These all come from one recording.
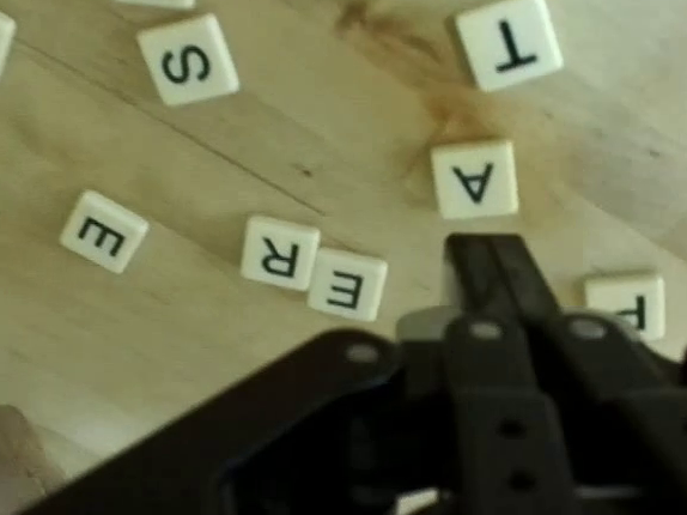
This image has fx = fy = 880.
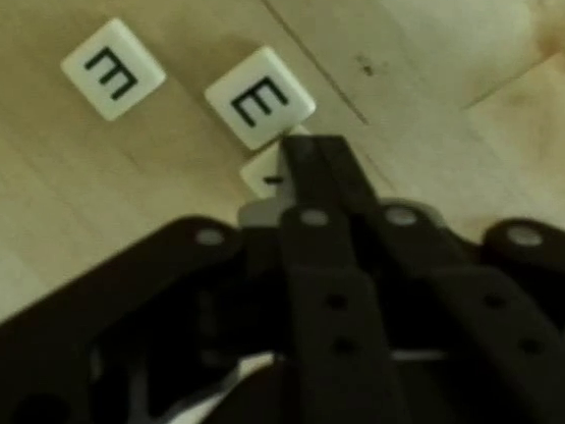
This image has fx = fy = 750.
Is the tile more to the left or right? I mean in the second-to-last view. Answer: right
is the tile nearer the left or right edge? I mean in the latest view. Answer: left
